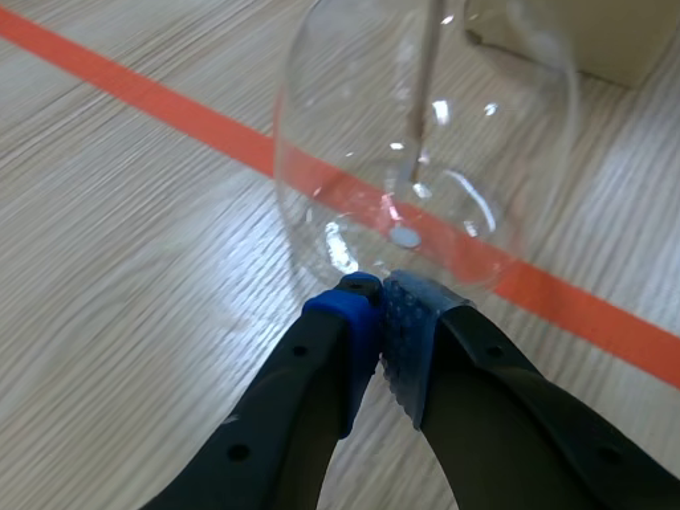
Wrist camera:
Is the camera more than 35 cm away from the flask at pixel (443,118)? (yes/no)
No

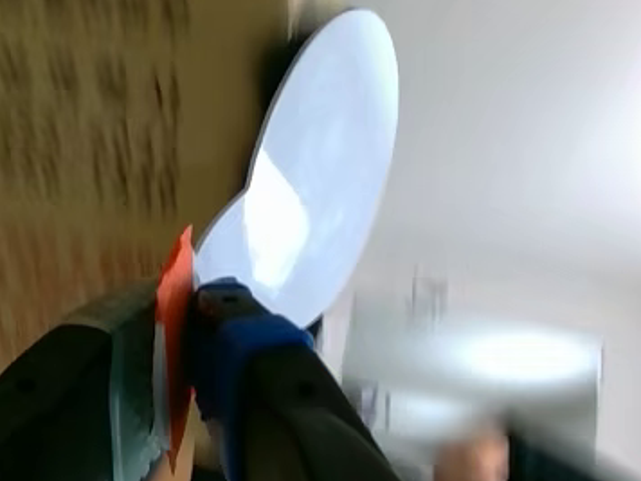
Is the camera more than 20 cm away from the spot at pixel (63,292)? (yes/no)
No

